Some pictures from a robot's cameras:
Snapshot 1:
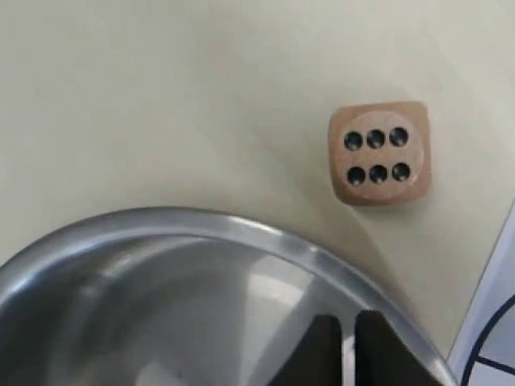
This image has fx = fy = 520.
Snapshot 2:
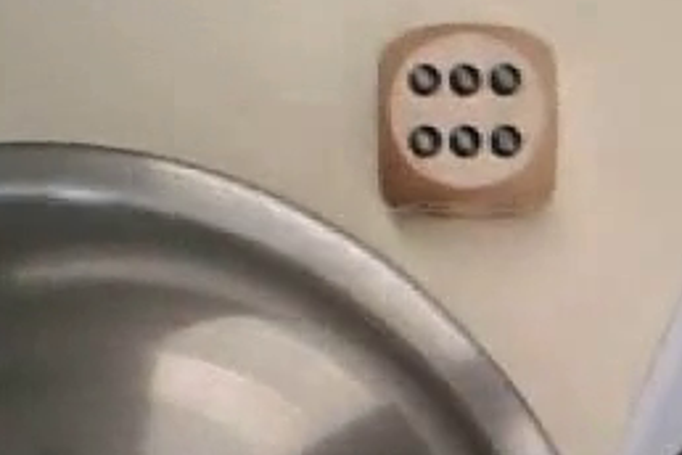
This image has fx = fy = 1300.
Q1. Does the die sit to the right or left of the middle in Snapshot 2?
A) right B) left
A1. A

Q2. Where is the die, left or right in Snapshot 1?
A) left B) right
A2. B

